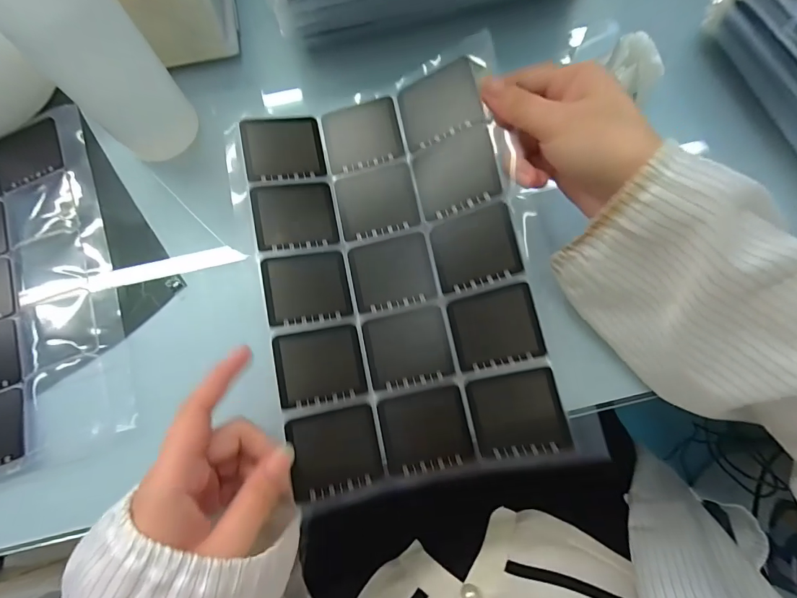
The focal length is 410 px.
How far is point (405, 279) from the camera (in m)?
0.245
